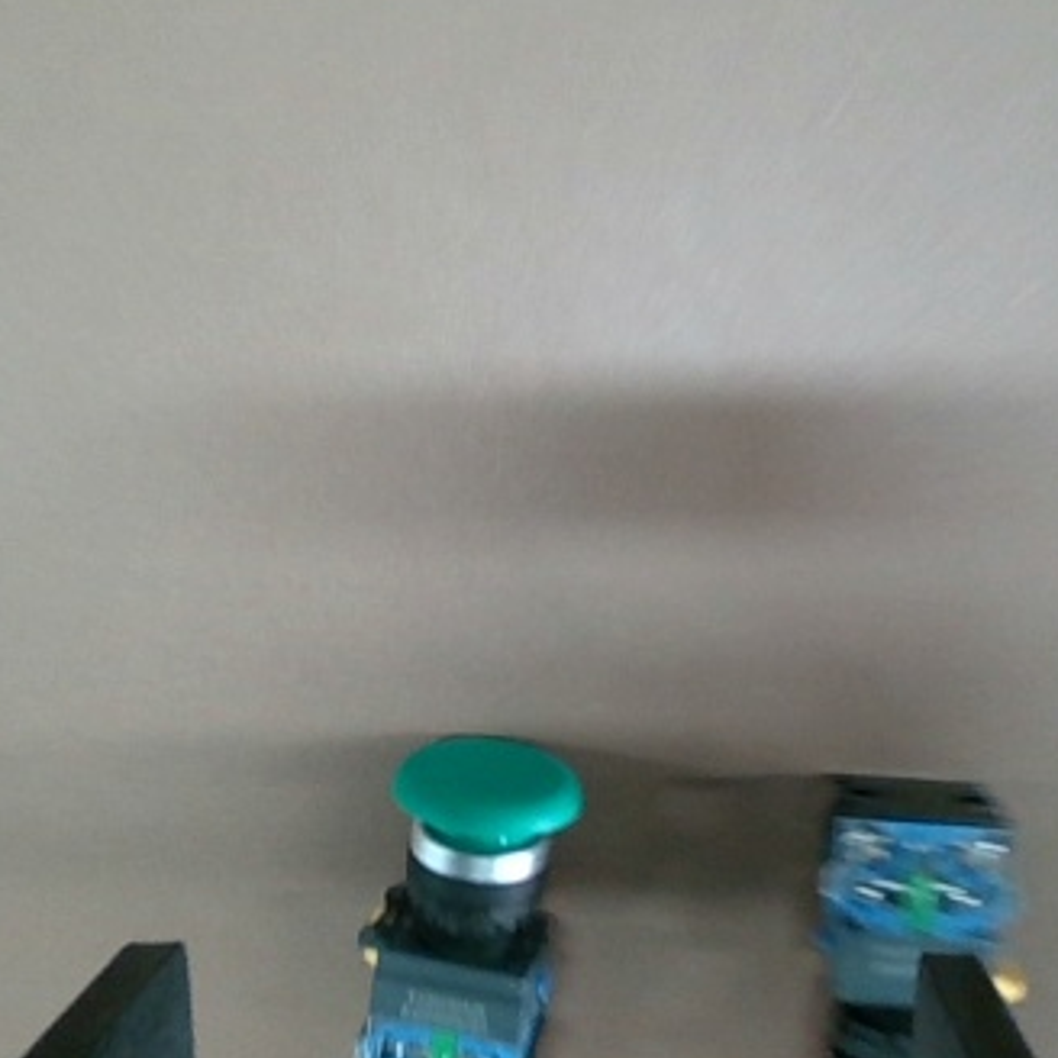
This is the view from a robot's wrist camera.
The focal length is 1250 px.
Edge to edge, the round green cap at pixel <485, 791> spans 3.7 cm.
